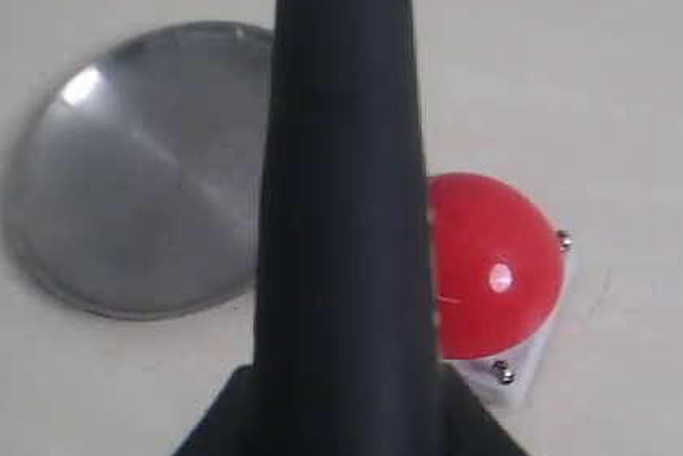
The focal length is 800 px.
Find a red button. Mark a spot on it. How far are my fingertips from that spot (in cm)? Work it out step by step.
Where the fingertips would meet: at (345, 424), depth: about 12.0 cm
Red button: at (495, 245), depth: about 33.4 cm
Ahead = object depth - fingertip depth = 33.4 - 12.0 = 21.4 cm
Right of the fingertips: about 6.5 cm
Down from the fingertips: about -1.4 cm
Total distance = sqrt(ahead^2 + right^2 + down^2) = sqrt(21.4^2 + 6.5^2 + (-1.4)^2) = 22.4 cm
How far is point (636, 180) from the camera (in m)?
0.408
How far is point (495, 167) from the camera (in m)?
0.429
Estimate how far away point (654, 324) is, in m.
0.369
